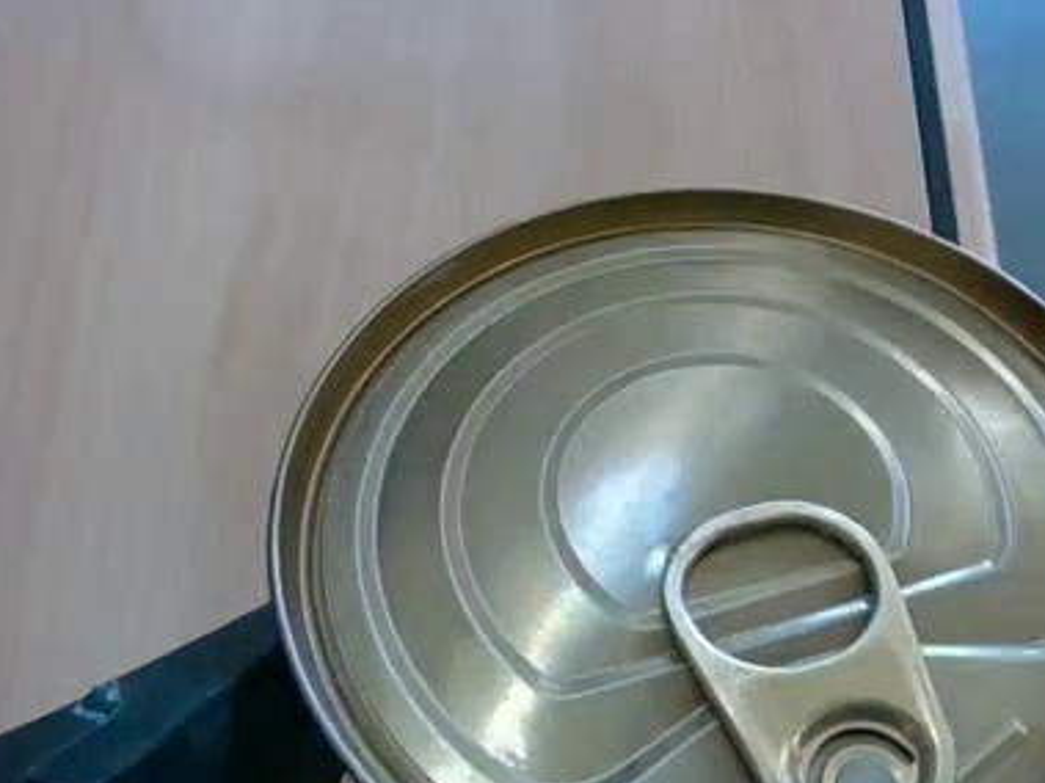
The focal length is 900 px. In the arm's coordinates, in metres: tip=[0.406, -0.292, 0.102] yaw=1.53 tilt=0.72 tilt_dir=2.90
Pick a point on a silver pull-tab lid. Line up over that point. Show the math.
Silver pull-tab lid: at (834, 720)
Spot straight below the gripper: (730, 623)
Offset right in the image: about 0.001 m
Offset up in the image: about -0.014 m
Image right, in the arm's axes = (cos(yaw), sin(yaw)) = (cos(1.53), sin(1.53)) = (0.041, 0.999)
Image up, in the arm's axes = (-sin(yaw), cos(yaw)) = (-0.999, 0.041)
Move = offset right * image right + offset up * image up = 0.001 * (0.041, 0.999) + (-0.014) * (-0.999, 0.041) = (0.014, 0.000) m
Target = tip + move = (0.406, -0.292) + (0.014, 0.000) = (0.420, -0.292) m
Distance to move = sqrt(0.014^2 + 0.000^2) = 0.014 m
Lined up to begin with (within 0.02 m)? 0.014 < 0.02, so yes
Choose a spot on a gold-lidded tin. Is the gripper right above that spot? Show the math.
Gold-lidded tin: at (668, 359)
Spot straight below the gripper: (730, 623)
Offset right in the image: about -0.013 m
Offset up in the image: about 0.022 m
Image right, in the arm's axes = (cos(yaw), sin(yaw)) = (cos(1.53), sin(1.53)) = (0.041, 0.999)
Image up, in the arm's axes = (-sin(yaw), cos(yaw)) = (-0.999, 0.041)
Move = offset right * image right + offset up * image up = -0.013 * (0.041, 0.999) + 0.022 * (-0.999, 0.041) = (-0.023, -0.012) m
Target = tip + move = (0.406, -0.292) + (-0.023, -0.012) = (0.383, -0.304) m
Distance to move = sqrt((-0.023)^2 + (-0.012)^2) = 0.026 m
Lined up (within 0.02 m)? 0.026 >= 0.02, so no
